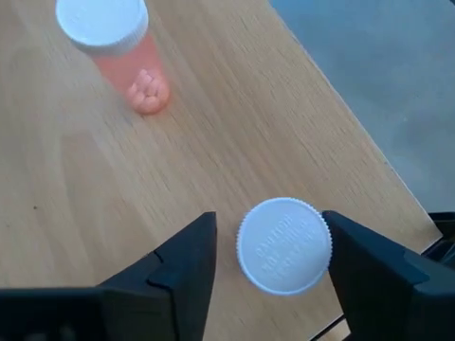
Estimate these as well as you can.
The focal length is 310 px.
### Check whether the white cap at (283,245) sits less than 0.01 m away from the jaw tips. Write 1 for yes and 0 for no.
0

